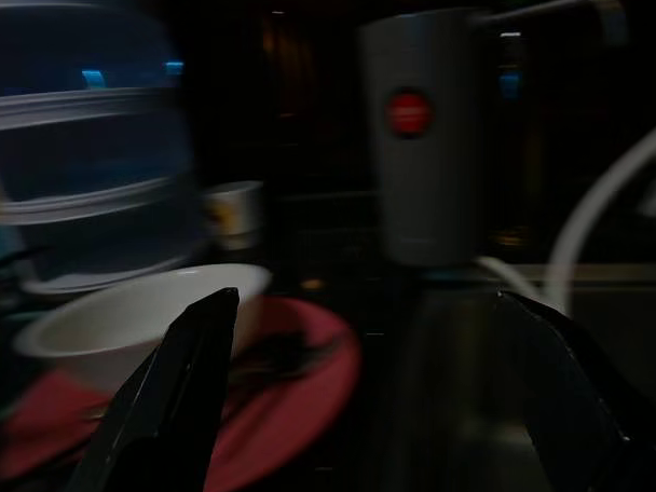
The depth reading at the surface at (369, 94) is 0.449 m.
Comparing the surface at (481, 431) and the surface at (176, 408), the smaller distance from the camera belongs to the surface at (176, 408).
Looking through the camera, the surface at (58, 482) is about 0.210 m away.
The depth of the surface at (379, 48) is 0.422 m.
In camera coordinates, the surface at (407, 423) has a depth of 0.300 m.
